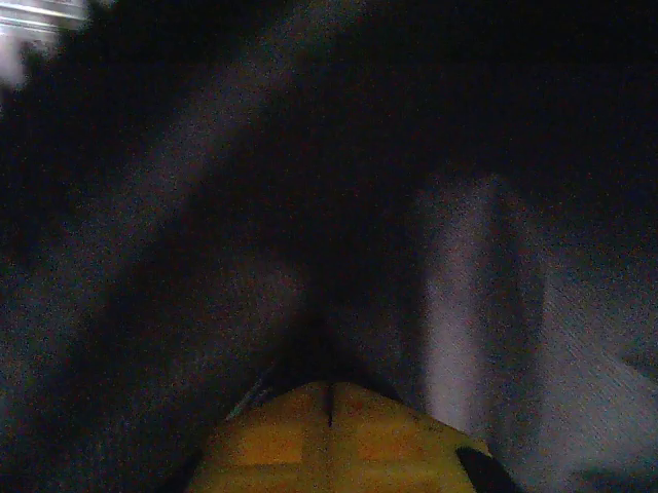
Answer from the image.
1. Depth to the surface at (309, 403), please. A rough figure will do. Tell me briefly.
Around 80 millimetres.
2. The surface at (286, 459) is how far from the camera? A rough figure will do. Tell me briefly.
61 millimetres or so.
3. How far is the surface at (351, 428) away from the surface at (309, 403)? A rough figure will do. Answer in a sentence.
I get 13 millimetres.
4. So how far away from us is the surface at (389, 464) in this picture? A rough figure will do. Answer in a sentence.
The surface at (389, 464) sits about 60 millimetres away.
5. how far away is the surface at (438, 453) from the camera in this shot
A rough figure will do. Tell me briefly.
Around 62 millimetres.
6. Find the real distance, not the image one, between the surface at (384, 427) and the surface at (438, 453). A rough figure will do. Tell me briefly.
Somewhere around 12 millimetres.
